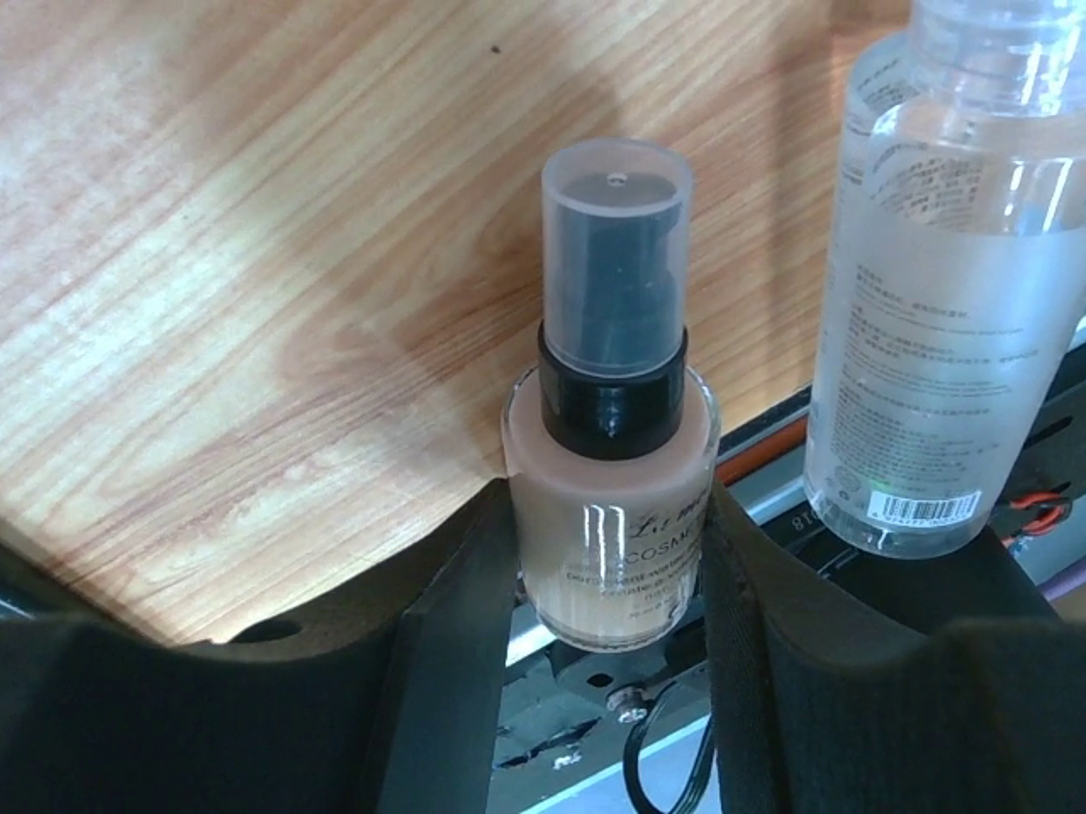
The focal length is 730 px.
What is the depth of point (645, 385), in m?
0.104
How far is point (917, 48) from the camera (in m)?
0.092
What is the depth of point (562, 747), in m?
0.253
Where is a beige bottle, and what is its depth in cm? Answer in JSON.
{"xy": [608, 419], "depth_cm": 10.7}
